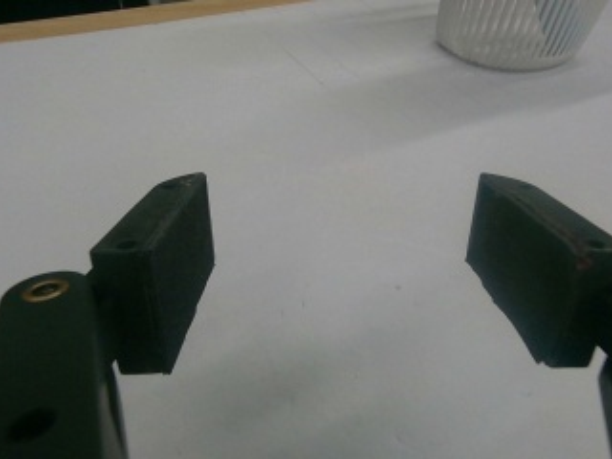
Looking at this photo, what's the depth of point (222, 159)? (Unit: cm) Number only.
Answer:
23.4
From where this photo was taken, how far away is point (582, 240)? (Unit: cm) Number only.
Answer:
7.5
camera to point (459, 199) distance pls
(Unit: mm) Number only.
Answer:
219
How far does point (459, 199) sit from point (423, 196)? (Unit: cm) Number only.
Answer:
2.0
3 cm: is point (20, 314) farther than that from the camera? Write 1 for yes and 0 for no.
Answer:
1
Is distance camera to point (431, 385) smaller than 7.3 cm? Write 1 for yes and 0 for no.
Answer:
0
